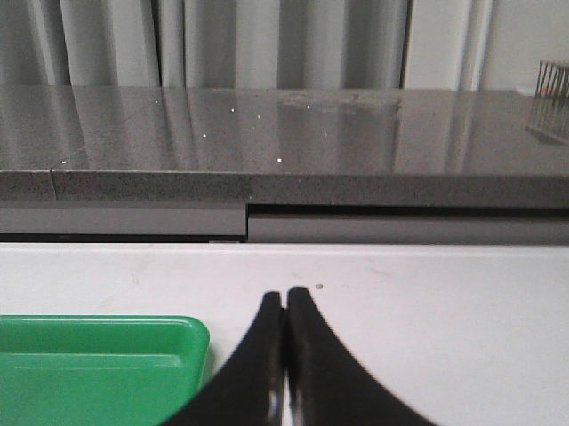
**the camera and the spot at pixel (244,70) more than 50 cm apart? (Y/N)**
Y

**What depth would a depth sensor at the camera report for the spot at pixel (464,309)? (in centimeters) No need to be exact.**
Approx. 45 cm

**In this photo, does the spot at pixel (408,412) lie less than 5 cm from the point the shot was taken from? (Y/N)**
N

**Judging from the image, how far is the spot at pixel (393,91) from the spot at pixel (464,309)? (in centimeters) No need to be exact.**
Approx. 72 cm

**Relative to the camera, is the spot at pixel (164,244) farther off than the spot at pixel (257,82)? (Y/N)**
N

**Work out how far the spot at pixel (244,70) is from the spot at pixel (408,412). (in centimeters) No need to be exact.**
Approx. 113 cm

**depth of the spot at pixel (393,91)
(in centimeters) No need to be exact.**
Approx. 106 cm

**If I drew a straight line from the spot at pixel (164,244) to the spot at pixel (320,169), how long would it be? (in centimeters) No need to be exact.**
Approx. 22 cm

